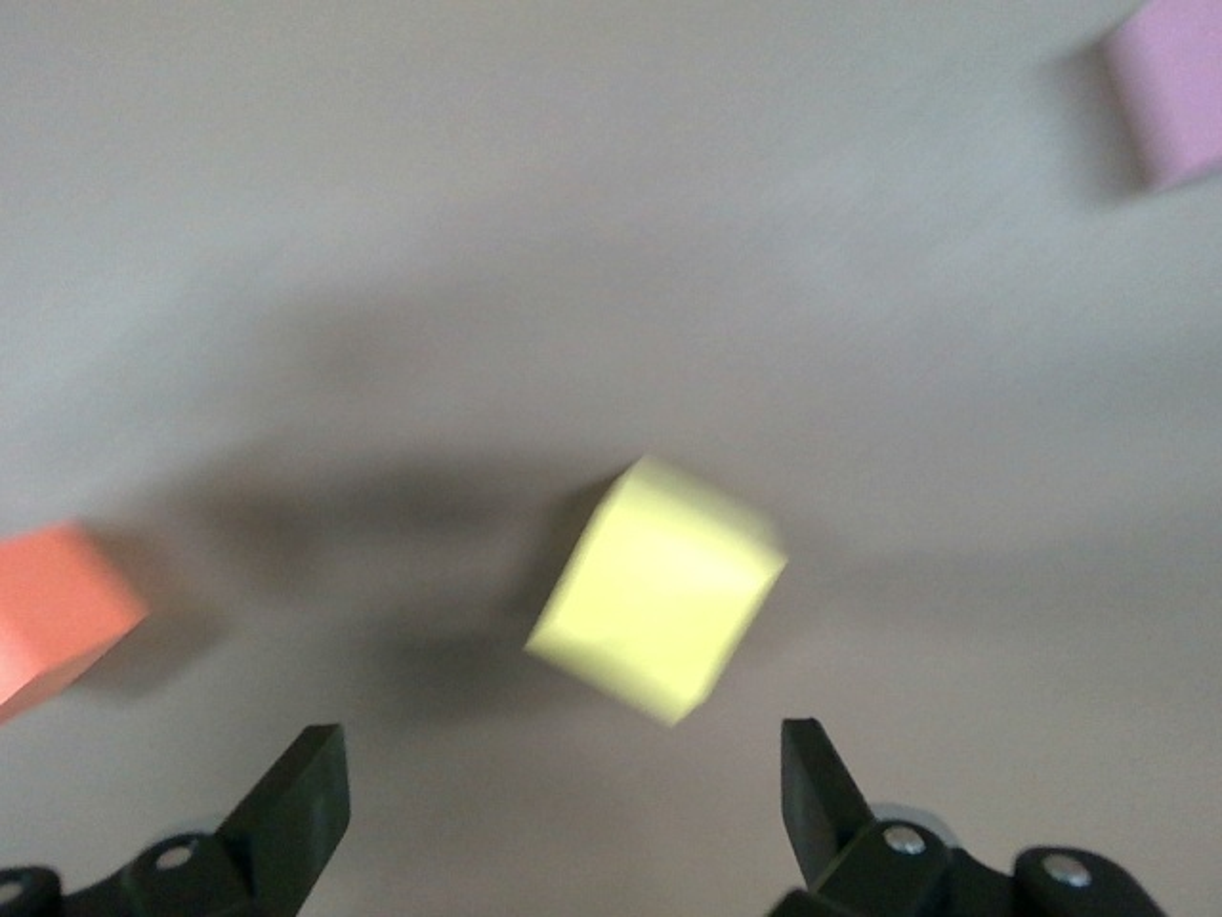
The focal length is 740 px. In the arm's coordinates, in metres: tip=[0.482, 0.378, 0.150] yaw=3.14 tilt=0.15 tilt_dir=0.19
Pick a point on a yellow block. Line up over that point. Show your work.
Yellow block: pixel (669, 577)
Going straight down, the gripper lands at: (616, 607)
Error right in the image ≈ 0.018 m
Error up in the image ≈ 0.011 m
Image right, in the arm's axes = (cos(yaw), sin(yaw)) = (cos(3.14), sin(3.14)) = (-1.000, 0.002)
Image up, in the arm's axes = (-sin(yaw), cos(yaw)) = (-0.002, -1.000)
Move = error right × image right + error up × image up = 0.018 × (-1.000, 0.002) + 0.011 × (-0.002, -1.000) = (-0.018, -0.011) m
Target = tip + move = (0.482, 0.378) + (-0.018, -0.011) = (0.464, 0.367) m
Distance to move = √((-0.018)² + (-0.011)²) = 0.021 m
Lined up to begin with (within 0.02 m)? 0.021 ≥ 0.02, so no
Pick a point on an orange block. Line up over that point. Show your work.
Orange block: pixel (69, 606)
Going straight down, the gripper lands at: (616, 607)
Error right in the image ≈ -0.248 m
Error up in the image ≈ -0.022 m
Image right, in the arm's axes = (cos(yaw), sin(yaw)) = (cos(3.14), sin(3.14)) = (-1.000, 0.002)
Image up, in the arm's axes = (-sin(yaw), cos(yaw)) = (-0.002, -1.000)
Move = error right × image right + error up × image up = -0.248 × (-1.000, 0.002) + (-0.022) × (-0.002, -1.000) = (0.248, 0.022) m
Target = tip + move = (0.482, 0.378) + (0.248, 0.022) = (0.730, 0.400) m
Distance to move = √(0.248² + 0.022²) = 0.249 m
Lined up to begin with (within 0.02 m)? 0.249 ≥ 0.02, so no
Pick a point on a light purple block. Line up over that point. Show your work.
Light purple block: pixel (1165, 52)
Going straight down, the gripper lands at: (616, 607)
Error right in the image ≈ 0.181 m
Error up in the image ≈ 0.179 m
Image right, in the arm's axes = (cos(yaw), sin(yaw)) = (cos(3.14), sin(3.14)) = (-1.000, 0.002)
Image up, in the arm's axes = (-sin(yaw), cos(yaw)) = (-0.002, -1.000)
Move = error right × image right + error up × image up = 0.181 × (-1.000, 0.002) + 0.179 × (-0.002, -1.000) = (-0.181, -0.179) m
Target = tip + move = (0.482, 0.378) + (-0.181, -0.179) = (0.301, 0.199) m
Distance to move = √((-0.181)² + (-0.179)²) = 0.255 m
Lined up to begin with (within 0.02 m)? 0.255 ≥ 0.02, so no
